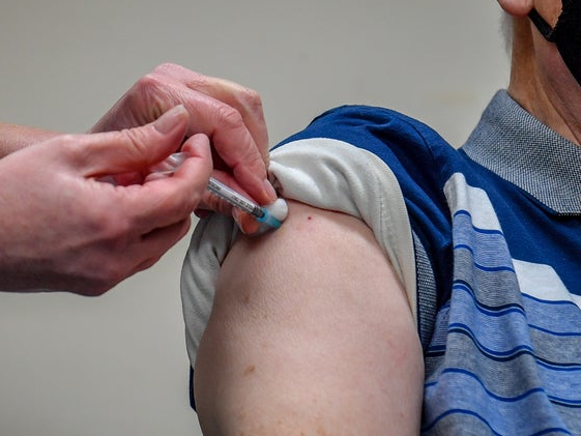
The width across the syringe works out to 0.8 cm.
